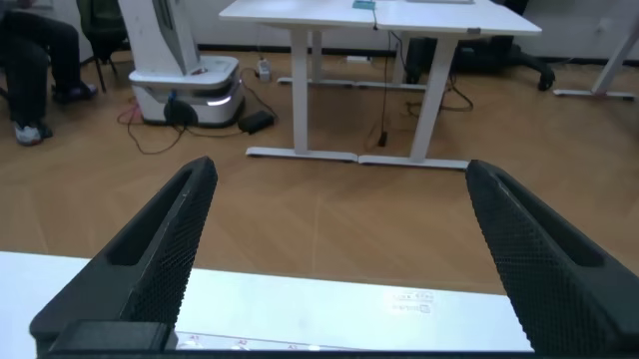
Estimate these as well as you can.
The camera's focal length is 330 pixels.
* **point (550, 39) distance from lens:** 276.3 centimeters
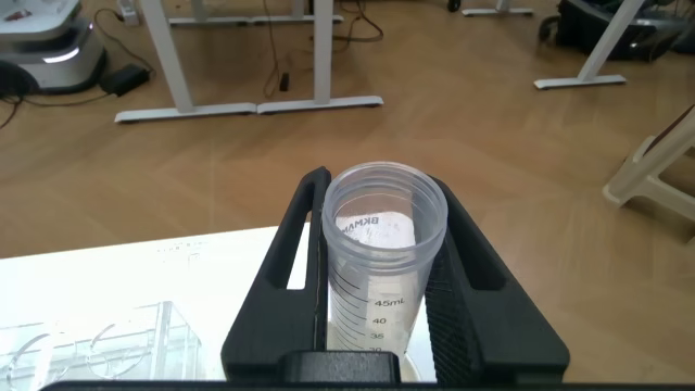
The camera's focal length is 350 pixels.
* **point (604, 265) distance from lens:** 118.2 centimeters
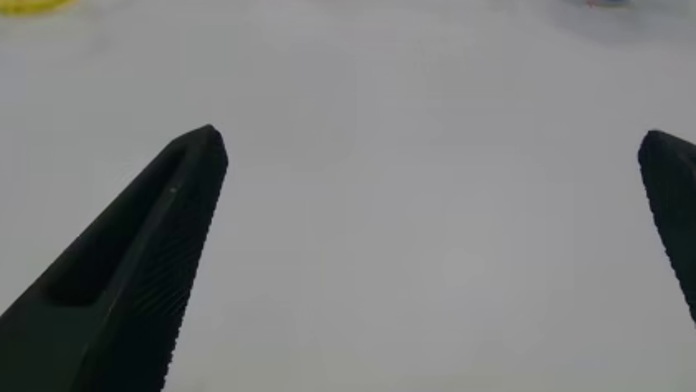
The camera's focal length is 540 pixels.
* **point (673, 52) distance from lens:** 41.1 centimeters
